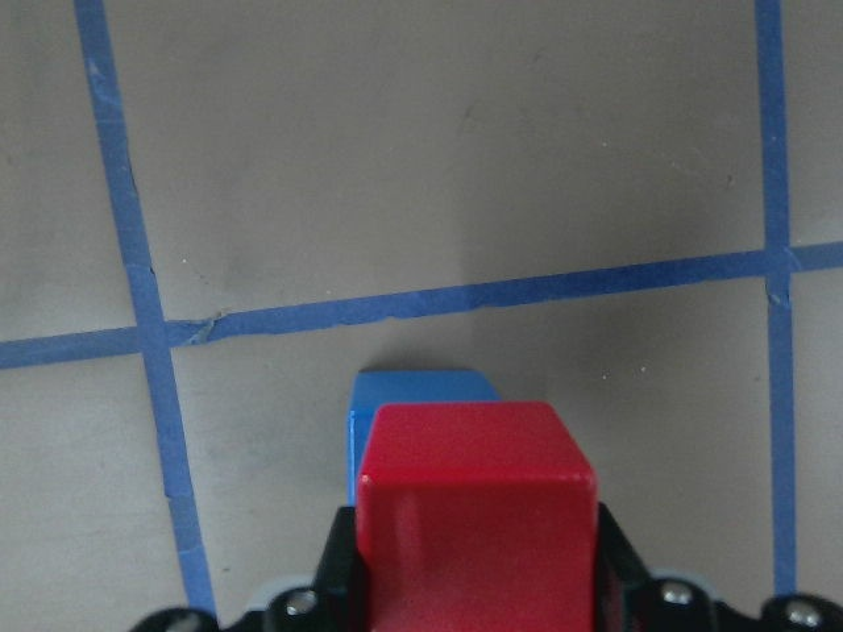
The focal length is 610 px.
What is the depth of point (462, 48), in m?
0.21
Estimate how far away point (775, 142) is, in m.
0.23
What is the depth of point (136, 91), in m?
0.21
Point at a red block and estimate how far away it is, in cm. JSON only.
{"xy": [478, 493], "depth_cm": 12.1}
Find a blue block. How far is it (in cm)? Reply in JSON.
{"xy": [376, 387], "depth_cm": 20.8}
